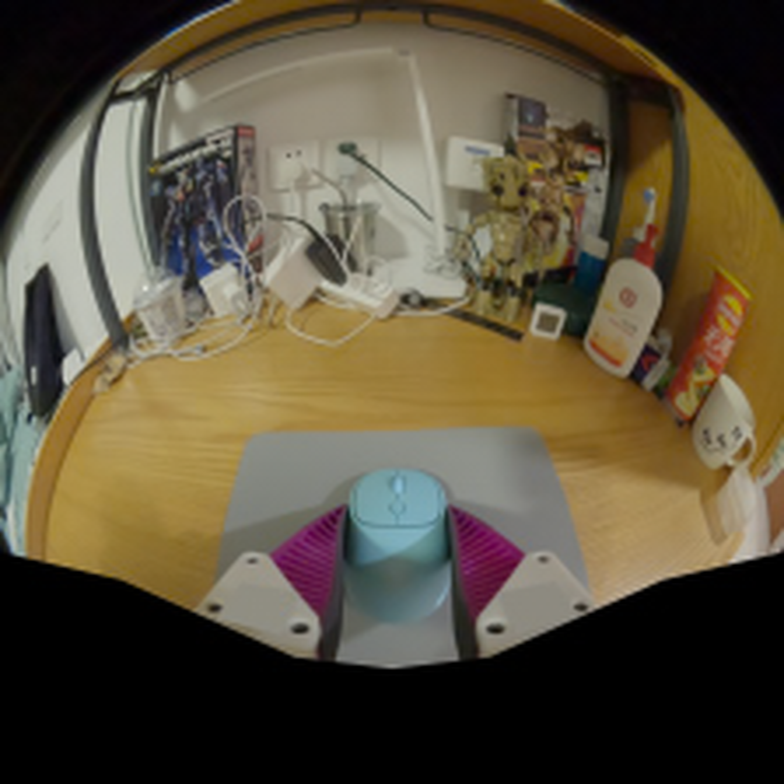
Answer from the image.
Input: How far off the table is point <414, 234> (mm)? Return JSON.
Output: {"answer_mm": 66}
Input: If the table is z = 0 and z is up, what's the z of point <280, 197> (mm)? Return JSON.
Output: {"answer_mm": 150}
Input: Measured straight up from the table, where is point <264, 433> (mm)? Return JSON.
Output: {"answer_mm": 0}
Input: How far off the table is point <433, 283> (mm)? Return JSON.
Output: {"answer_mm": 22}
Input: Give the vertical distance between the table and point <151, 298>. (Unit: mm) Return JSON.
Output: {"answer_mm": 76}
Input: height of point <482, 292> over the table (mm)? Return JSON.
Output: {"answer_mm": 32}
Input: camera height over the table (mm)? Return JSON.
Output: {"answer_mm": 205}
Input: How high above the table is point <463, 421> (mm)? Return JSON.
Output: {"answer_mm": 0}
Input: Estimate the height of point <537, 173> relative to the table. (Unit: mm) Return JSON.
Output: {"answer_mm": 214}
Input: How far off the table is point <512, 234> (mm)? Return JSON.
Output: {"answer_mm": 111}
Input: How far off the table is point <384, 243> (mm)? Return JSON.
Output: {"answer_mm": 49}
